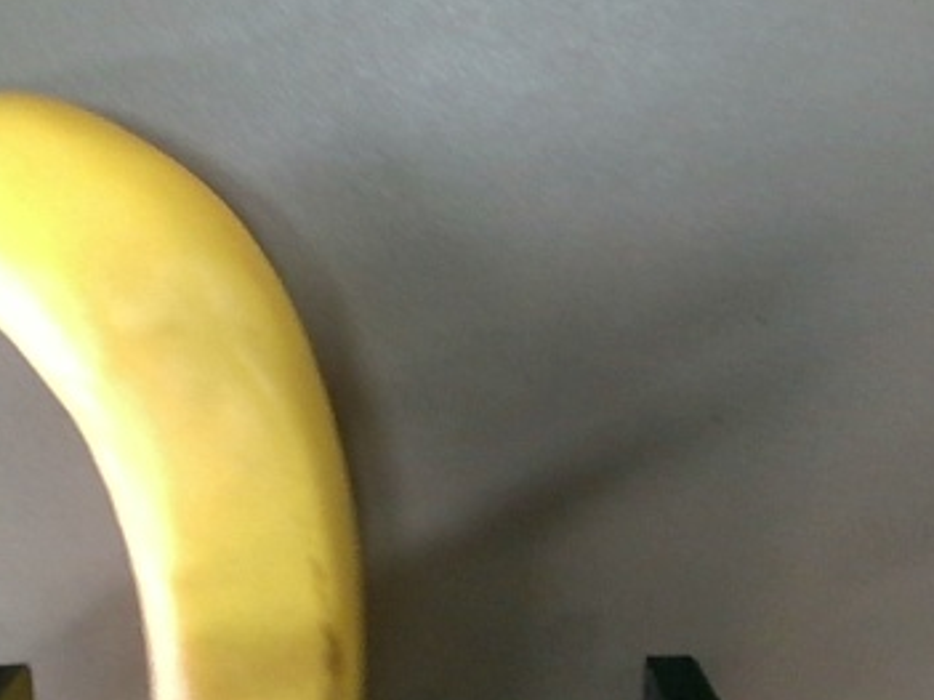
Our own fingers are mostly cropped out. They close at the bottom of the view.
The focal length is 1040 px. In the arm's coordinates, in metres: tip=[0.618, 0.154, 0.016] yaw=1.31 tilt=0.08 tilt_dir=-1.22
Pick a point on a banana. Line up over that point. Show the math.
Banana: pixel (131, 288)
Where the gripper would land: (345, 683)
Offset right in the image ≈ -0.030 m
Offset up in the image ≈ 0.065 m
Image right, in the arm's axes = (cos(yaw), sin(yaw)) = (cos(1.31), sin(1.31)) = (0.258, 0.966)
Image up, in the arm's axes = (-sin(yaw), cos(yaw)) = (-0.966, 0.258)
Move = offset right * image right + offset up * image up = -0.030 * (0.258, 0.966) + 0.065 * (-0.966, 0.258) = (-0.071, -0.012) m
Target = tip + move = (0.618, 0.154) + (-0.071, -0.012) = (0.547, 0.142) m
Distance to move = sqrt((-0.071)^2 + (-0.012)^2) = 0.072 m
Lined up before moving (within 0.02 m)? 0.072 >= 0.02, so no
